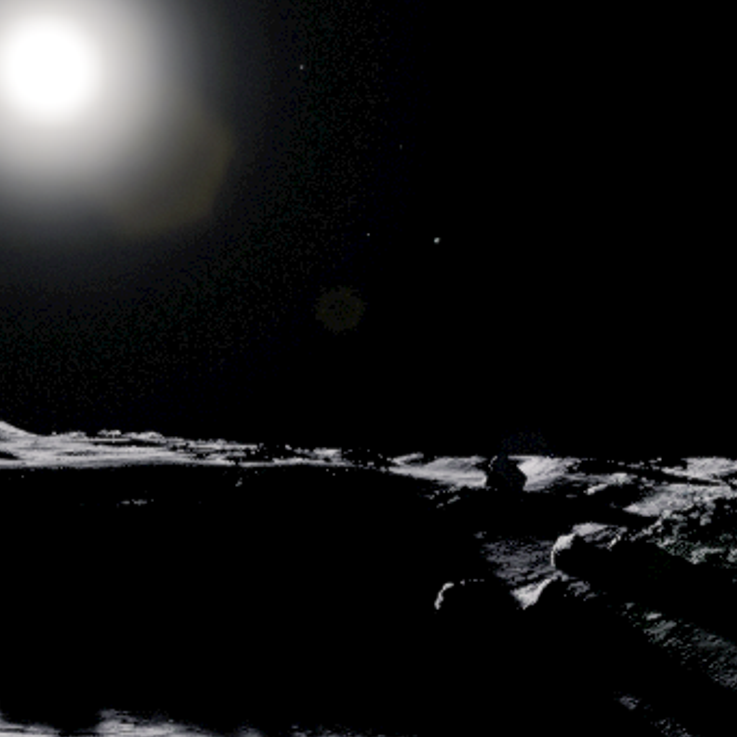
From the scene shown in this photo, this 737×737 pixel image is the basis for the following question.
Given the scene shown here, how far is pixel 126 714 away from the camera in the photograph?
25.7 meters

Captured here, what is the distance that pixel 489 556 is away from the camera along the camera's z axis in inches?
1654

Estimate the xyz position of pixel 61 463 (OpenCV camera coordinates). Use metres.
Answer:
(-24.88, 8.09, 58.79)

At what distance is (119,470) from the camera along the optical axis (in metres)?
57.7

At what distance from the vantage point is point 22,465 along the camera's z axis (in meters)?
57.2

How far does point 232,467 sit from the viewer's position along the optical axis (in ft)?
197

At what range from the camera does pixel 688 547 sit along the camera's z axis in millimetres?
37823

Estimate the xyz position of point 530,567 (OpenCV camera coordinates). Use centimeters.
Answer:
(963, 1183, 3973)

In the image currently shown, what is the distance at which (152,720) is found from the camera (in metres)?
25.3

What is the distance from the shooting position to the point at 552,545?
141 ft

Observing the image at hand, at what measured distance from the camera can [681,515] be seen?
137 feet
